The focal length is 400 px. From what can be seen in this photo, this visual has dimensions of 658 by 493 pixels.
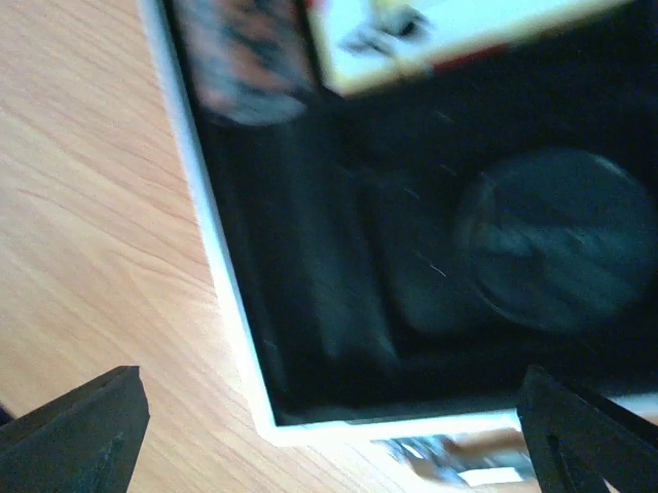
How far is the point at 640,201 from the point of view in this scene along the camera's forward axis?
13.0cm

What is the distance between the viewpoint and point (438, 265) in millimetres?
151

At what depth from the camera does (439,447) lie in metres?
0.162

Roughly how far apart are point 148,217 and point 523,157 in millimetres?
165

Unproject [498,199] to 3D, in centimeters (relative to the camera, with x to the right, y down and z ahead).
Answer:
(6.0, -1.6, 14.3)

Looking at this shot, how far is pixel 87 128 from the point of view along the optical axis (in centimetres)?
19.6

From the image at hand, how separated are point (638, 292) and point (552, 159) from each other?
5.2 centimetres

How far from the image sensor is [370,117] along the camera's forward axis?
0.491 ft

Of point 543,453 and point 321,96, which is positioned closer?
point 543,453

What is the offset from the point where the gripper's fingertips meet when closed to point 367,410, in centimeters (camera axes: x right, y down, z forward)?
(1.3, 2.7, 5.4)

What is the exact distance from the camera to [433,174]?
0.488ft

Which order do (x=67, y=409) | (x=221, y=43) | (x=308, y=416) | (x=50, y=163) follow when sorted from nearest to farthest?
1. (x=67, y=409)
2. (x=221, y=43)
3. (x=308, y=416)
4. (x=50, y=163)

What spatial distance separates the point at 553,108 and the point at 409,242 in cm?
6.7

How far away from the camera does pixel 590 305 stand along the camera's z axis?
0.136 metres

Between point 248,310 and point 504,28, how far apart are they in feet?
0.420

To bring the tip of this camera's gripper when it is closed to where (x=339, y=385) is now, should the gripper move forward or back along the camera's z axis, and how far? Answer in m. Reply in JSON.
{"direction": "forward", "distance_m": 0.062}

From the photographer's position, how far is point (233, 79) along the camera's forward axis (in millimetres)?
126

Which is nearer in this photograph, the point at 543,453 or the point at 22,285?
the point at 543,453

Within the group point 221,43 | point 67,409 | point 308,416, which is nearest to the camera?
point 67,409

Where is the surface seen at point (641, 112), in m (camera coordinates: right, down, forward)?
(0.098, -0.042, 0.126)

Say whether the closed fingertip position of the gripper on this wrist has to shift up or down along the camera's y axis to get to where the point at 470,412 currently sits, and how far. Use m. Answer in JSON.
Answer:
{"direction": "down", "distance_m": 0.023}

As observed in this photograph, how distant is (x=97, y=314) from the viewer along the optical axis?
0.208 metres

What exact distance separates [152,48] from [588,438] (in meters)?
0.209

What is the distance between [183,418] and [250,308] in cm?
9.1

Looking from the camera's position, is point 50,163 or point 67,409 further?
point 50,163

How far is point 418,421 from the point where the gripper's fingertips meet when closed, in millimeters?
62

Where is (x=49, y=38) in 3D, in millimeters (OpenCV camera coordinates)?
(-137, -102, 196)
